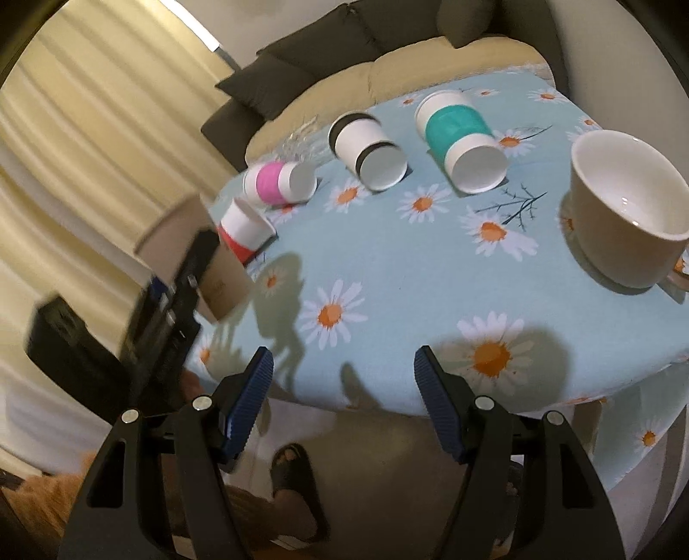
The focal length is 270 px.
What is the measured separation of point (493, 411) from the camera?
65 mm

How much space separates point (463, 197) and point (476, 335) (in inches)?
5.15

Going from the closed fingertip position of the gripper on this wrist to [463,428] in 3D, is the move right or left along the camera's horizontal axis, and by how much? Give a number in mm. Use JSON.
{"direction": "right", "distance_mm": 35}

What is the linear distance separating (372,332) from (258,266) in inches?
7.83

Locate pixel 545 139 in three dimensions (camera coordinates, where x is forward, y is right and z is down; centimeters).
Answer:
(18.9, 22.3, -16.0)

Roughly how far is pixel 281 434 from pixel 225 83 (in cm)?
132.6

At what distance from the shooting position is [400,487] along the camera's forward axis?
0.45m

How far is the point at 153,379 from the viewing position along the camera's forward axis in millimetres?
115

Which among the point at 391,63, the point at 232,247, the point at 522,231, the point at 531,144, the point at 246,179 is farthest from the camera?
the point at 391,63

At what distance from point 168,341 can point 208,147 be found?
1327mm

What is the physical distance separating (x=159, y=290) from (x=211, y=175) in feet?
3.79

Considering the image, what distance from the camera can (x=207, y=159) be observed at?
1.07 meters

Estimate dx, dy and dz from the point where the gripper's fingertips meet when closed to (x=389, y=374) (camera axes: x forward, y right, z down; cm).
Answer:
(4.2, 3.2, 2.4)

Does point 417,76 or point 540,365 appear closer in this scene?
point 540,365

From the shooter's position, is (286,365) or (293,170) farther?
(293,170)

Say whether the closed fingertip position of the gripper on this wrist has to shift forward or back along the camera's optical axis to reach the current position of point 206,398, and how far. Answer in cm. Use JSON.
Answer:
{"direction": "back", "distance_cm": 5.6}

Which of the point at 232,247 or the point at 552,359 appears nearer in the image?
the point at 552,359

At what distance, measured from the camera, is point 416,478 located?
44.5 centimetres

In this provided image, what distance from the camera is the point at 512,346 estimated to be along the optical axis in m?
0.14

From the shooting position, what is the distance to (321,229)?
29.8 cm

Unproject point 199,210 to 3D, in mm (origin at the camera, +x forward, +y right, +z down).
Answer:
(163, -101, -54)

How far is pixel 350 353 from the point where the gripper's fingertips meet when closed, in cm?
6.8

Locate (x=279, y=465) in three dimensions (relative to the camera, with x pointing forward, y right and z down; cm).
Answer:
(55.2, -15.9, 45.8)

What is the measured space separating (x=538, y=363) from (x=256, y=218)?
1.099 feet

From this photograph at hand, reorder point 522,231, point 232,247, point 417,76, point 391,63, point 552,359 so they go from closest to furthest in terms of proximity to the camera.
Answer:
point 552,359 → point 522,231 → point 232,247 → point 417,76 → point 391,63

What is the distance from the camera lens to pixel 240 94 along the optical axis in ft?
2.79

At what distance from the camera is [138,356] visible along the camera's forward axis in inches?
4.95
